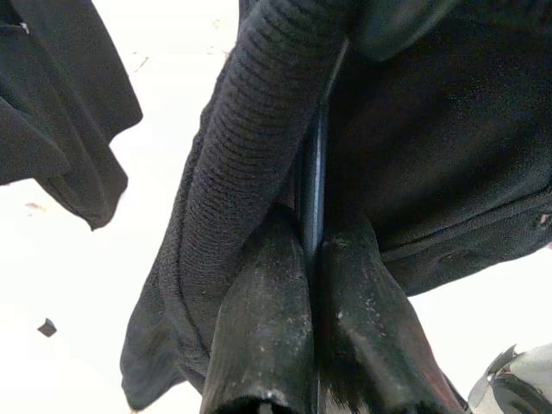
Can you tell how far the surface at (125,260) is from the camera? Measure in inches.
~32.3 inches

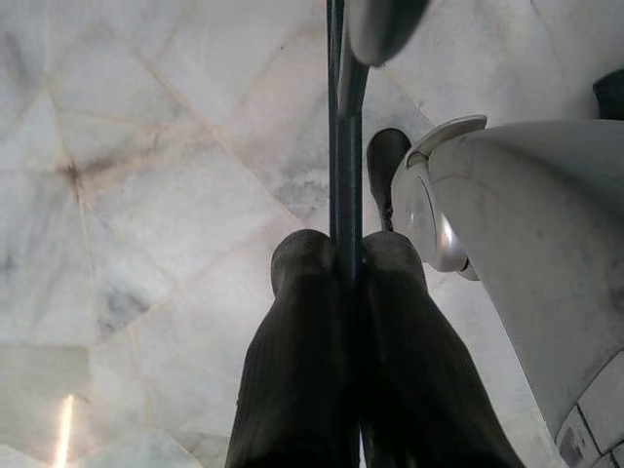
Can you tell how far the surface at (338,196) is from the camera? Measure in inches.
~3.3 inches

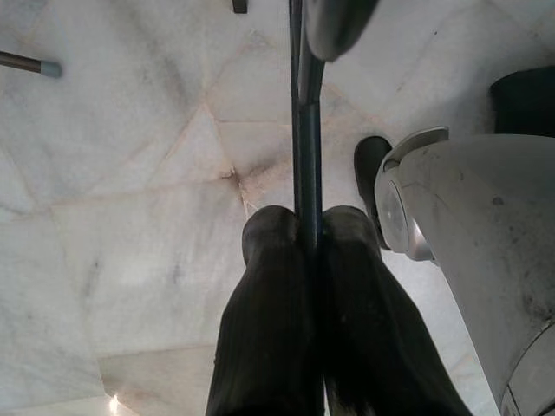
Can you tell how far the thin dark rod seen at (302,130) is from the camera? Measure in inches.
~3.2 inches

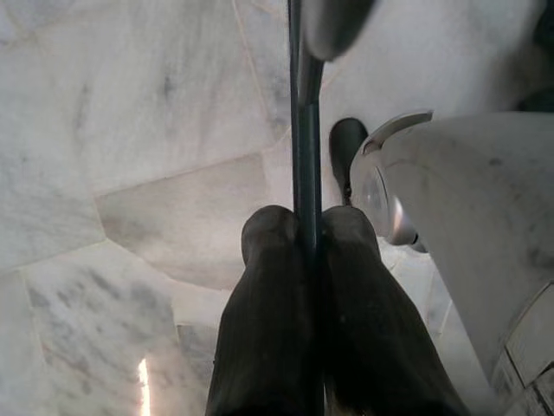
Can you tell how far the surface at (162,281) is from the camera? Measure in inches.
~26.4 inches

